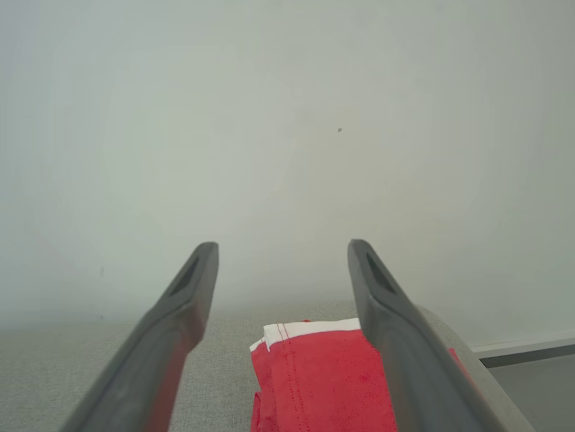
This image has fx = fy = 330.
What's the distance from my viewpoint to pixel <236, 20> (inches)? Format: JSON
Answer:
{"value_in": 16.7}
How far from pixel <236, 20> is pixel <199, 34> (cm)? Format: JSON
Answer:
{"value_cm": 5.0}
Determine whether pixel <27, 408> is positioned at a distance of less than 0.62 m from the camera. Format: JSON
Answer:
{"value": true}
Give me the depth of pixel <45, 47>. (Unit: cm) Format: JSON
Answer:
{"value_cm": 42.3}
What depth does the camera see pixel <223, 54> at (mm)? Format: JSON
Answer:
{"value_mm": 436}
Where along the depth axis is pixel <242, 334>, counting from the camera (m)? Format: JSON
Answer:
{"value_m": 0.396}
